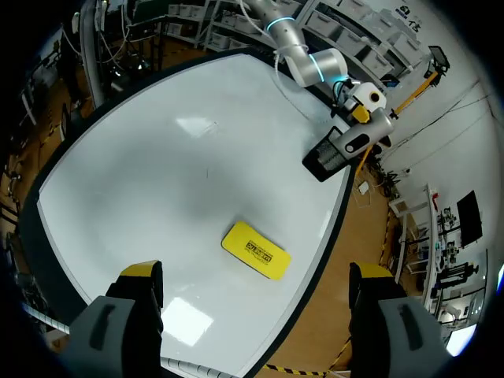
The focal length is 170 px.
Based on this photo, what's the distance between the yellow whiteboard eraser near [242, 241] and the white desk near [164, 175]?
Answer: From the yellow whiteboard eraser near [242, 241] to the white desk near [164, 175] it is 174 mm.
